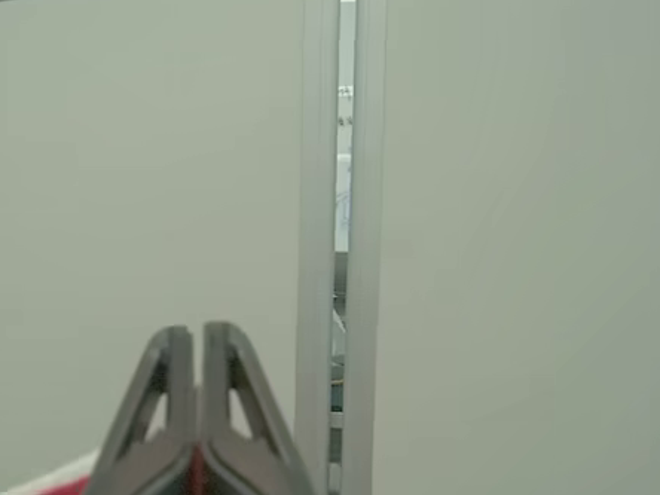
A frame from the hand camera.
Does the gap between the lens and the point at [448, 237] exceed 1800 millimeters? no
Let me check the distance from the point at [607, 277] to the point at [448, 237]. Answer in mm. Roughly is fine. 144
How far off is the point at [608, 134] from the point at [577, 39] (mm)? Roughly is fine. 97
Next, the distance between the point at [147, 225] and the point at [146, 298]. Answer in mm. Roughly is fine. 78
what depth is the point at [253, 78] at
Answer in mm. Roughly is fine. 760
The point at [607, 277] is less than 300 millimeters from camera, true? no
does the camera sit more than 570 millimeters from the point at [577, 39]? yes
